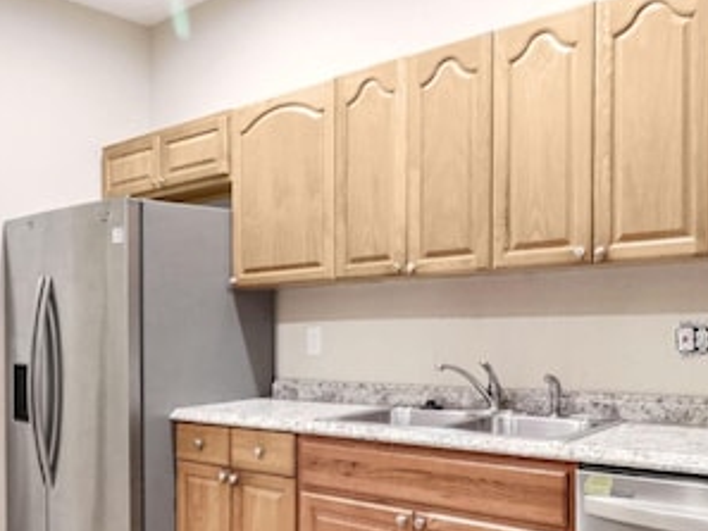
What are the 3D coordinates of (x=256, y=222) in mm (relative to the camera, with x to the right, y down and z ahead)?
(-414, -172, 3125)

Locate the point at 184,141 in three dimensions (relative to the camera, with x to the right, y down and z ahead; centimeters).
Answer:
(-78, -56, 342)

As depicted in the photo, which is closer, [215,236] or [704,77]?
[704,77]

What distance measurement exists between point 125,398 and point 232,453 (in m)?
0.46

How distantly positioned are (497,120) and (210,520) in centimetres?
174

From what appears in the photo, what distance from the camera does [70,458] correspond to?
9.48 ft

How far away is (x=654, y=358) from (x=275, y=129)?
1.62 metres

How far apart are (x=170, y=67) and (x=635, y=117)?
2.51 metres

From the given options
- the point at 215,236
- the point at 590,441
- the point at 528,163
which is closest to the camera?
the point at 590,441

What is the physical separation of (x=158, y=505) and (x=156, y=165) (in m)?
1.59

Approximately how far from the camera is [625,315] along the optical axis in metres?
2.61

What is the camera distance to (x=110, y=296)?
2.80 m

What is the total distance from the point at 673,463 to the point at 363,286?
5.12 ft

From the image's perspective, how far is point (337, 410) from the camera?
2907 mm

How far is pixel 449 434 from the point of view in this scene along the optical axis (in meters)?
2.24

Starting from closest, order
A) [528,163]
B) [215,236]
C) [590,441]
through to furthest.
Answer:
[590,441]
[528,163]
[215,236]

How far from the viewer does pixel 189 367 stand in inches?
117

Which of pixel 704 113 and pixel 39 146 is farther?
pixel 39 146

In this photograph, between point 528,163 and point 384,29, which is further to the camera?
point 384,29

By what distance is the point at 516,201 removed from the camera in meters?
2.52

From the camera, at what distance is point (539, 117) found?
2.49 meters

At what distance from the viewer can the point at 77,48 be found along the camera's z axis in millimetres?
3736

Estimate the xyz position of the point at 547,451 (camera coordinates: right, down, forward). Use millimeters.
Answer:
(497, 495, 2047)
